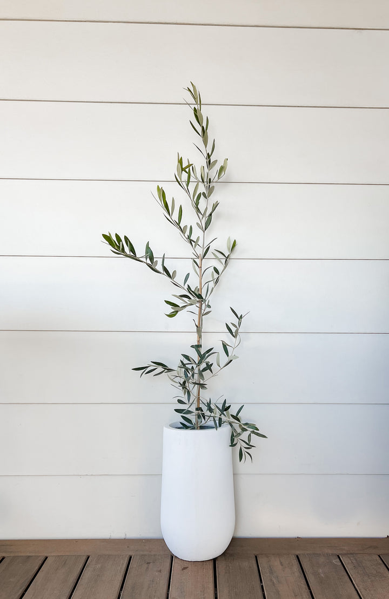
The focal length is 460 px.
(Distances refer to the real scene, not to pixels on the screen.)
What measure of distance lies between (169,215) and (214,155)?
24 cm

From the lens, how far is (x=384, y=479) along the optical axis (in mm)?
1396

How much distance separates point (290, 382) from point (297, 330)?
0.16 m

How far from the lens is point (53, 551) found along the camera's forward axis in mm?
1322

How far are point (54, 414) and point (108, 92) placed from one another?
98 cm

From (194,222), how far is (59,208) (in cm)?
41

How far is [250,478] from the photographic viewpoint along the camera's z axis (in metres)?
1.39

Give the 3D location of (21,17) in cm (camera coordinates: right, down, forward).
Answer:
(-51, -83, 136)

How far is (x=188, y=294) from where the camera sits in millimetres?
1380

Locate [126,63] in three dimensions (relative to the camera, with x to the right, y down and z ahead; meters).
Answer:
(-0.20, -0.70, 1.36)

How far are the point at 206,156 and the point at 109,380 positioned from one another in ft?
2.39

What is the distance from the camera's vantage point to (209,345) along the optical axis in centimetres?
138

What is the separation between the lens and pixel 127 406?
54.7 inches

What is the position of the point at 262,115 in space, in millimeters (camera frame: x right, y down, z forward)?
(204, -552, 1373)

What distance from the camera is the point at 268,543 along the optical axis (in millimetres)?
1352

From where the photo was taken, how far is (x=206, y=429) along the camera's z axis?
1.28 metres

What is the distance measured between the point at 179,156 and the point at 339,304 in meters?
0.65

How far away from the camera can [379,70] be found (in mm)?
1373
